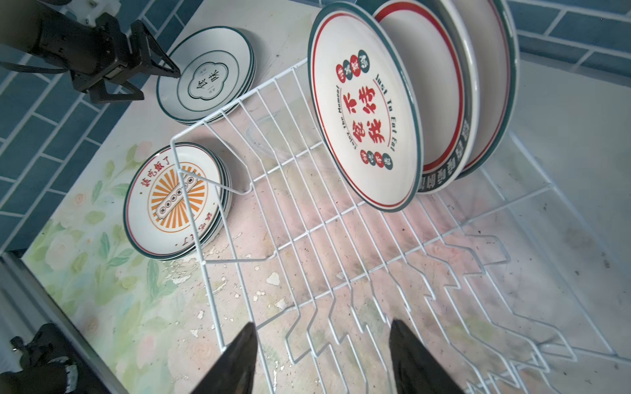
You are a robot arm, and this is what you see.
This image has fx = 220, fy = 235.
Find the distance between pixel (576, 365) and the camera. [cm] 24.4 centimetres
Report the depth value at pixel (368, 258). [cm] 31.3 centimetres
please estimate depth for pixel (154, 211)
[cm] 36.9 centimetres
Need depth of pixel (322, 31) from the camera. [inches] 8.7 inches
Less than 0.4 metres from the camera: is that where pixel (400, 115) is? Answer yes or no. yes
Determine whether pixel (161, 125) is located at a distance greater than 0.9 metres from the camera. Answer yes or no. no
